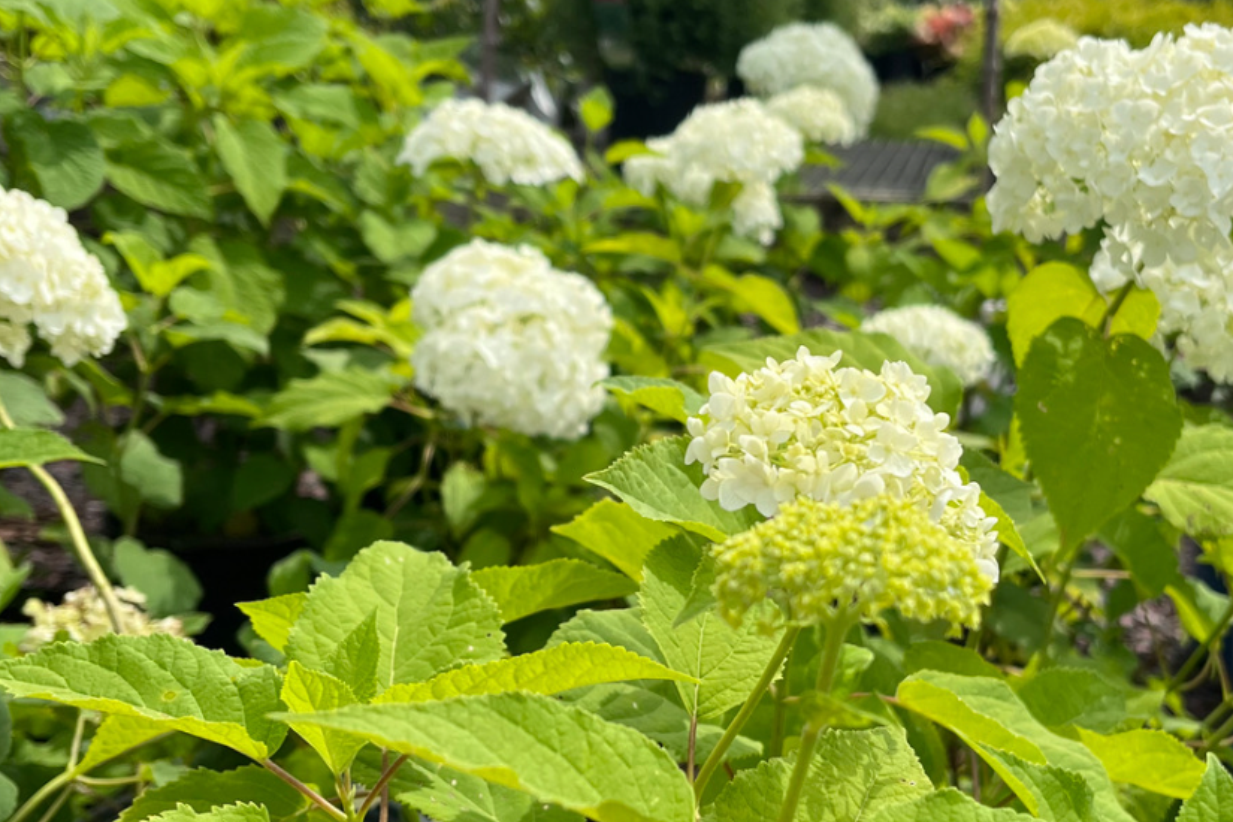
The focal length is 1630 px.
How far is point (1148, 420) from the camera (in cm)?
70.9
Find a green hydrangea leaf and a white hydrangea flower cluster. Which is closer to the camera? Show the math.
Green hydrangea leaf: pixel (543, 758), depth ≈ 44.0 cm
White hydrangea flower cluster: pixel (1208, 186), depth ≈ 70.0 cm
Depths: 44.0 < 70.0
Answer: green hydrangea leaf
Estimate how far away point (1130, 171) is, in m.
0.723
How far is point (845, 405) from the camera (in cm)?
51.0
